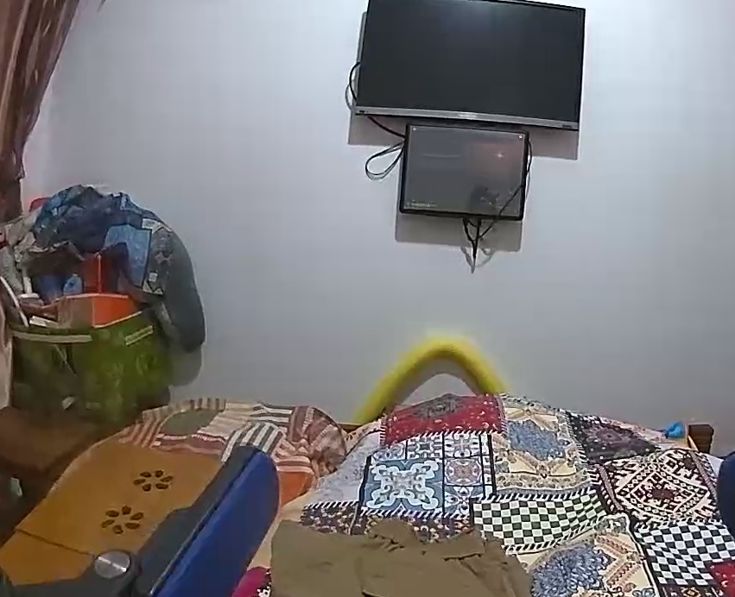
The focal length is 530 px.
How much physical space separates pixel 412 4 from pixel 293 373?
4.304 ft

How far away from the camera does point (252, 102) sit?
1738 millimetres

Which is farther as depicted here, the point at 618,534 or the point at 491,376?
the point at 491,376

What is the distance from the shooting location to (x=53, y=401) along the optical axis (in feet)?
4.86

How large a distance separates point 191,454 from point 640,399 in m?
1.53

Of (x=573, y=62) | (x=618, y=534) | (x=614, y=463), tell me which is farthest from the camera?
(x=573, y=62)

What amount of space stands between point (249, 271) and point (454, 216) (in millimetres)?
727

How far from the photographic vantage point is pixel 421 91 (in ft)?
5.22

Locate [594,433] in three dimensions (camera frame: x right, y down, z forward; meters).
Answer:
(0.442, 0.272, 0.962)

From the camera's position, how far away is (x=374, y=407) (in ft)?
5.96

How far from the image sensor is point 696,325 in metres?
1.66

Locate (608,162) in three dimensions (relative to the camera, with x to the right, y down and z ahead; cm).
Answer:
(79.0, -46.6, 160.9)

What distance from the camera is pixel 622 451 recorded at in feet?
2.81

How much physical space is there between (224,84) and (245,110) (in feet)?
0.45

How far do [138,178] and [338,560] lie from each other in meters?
1.67

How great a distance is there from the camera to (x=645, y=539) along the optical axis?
602 mm

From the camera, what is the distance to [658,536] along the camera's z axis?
0.60 m

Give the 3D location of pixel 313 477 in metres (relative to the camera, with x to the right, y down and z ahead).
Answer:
(-0.129, 0.379, 1.097)

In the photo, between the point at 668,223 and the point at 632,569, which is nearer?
the point at 632,569

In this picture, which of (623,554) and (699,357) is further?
(699,357)

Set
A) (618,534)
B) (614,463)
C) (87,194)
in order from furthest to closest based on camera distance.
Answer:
(87,194)
(614,463)
(618,534)

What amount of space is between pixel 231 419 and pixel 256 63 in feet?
3.94

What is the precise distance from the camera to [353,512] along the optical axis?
2.604ft
